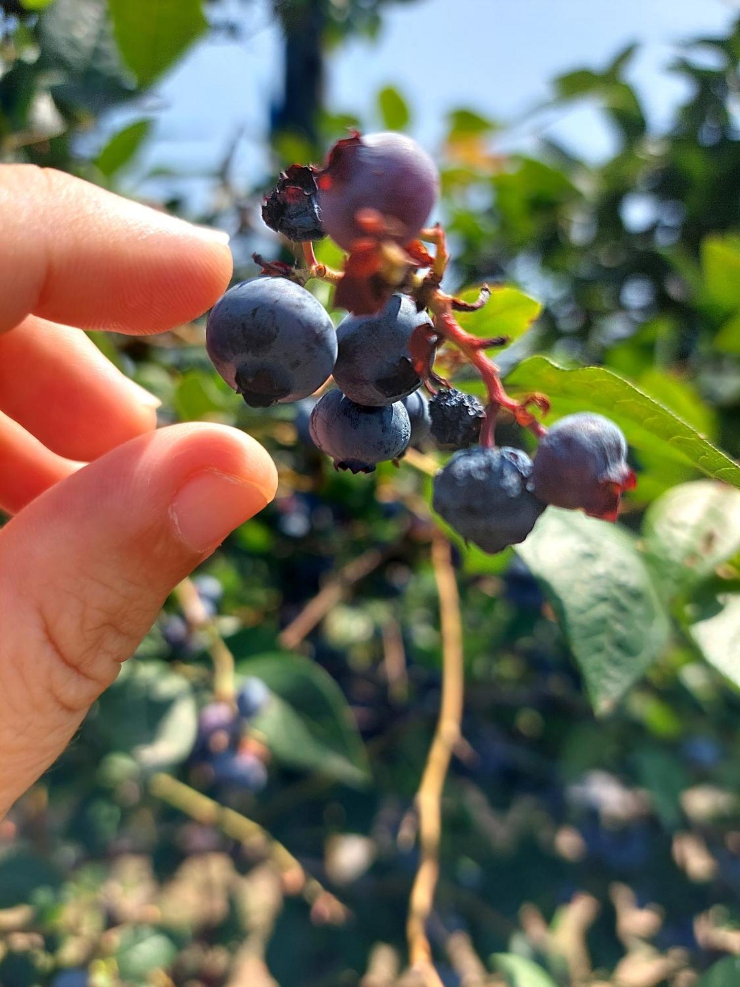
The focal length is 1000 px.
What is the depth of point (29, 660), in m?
0.155
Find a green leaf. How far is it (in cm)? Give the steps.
Pixel: (599, 600)
Edges: (559, 509), (634, 681)
Size in pixels = sqrt((634 - 559)**2 + (681 - 509)**2) = 188 px
True size ~ 2.7 cm
Depth = focal length * true size / size in pixels = 1000 * 2.7 / 188 = 14.4 cm
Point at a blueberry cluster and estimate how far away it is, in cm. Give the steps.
Pixel: (398, 352)
Edges: (265, 198), (611, 518)
Size in pixels = sqrt((611 - 265)**2 + (518 - 198)**2) = 471 px
True size ~ 5.5 cm
Depth = focal length * true size / size in pixels = 1000 * 5.5 / 471 = 11.7 cm
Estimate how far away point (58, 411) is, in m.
0.193
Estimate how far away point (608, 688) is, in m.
0.143
